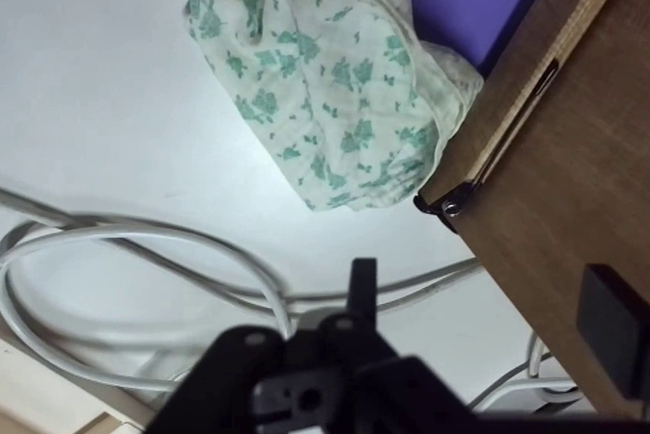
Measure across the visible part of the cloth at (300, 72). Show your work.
Actual size ≈ 11.7 cm
Edges: (239, 113), (411, 0)
Size in the image = √((411 - 239)² + (113 - 0)²) = 206 px
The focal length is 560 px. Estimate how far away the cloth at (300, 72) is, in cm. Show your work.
Distance from the camera = focal length × actual size / size in the image = 560 × 11.7 / 206 = 31.8 cm
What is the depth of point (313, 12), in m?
0.275
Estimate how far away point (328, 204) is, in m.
0.360
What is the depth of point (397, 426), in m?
0.087
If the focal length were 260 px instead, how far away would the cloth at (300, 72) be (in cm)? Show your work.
Distance from the camera = focal length × actual size / size in the image = 260 × 11.7 / 206 = 14.8 cm
